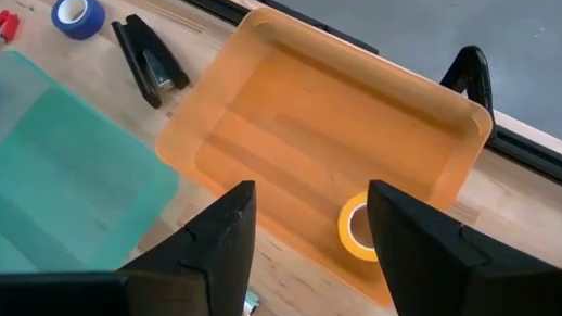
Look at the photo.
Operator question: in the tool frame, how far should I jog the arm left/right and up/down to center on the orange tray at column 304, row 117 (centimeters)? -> right by 1.3 cm, then down by 6.4 cm
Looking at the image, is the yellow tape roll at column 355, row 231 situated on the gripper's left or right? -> right
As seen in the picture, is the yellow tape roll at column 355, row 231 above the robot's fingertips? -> no
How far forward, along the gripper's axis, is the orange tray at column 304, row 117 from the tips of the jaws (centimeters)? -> 27.5 cm
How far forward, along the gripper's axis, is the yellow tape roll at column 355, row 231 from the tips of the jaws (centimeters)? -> 18.9 cm
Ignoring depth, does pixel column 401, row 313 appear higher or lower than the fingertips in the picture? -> lower
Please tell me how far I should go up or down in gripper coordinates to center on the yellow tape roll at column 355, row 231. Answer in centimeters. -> down by 15.2 cm
